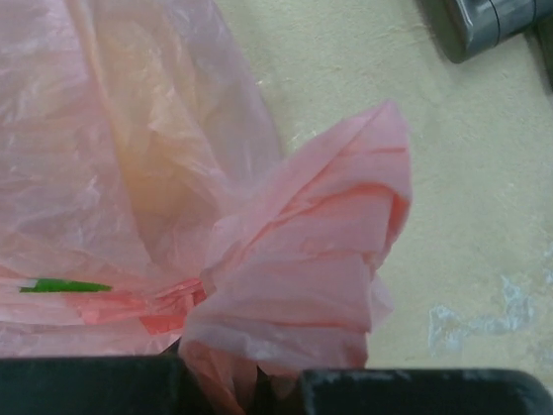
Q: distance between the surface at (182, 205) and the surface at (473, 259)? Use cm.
15.0 centimetres
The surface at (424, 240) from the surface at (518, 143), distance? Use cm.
6.4 centimetres
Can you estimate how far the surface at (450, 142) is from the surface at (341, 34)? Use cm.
7.3 centimetres
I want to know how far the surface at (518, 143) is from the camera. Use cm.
21.5 centimetres
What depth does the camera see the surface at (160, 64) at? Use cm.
19.3 centimetres
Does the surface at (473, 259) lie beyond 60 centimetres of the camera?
no
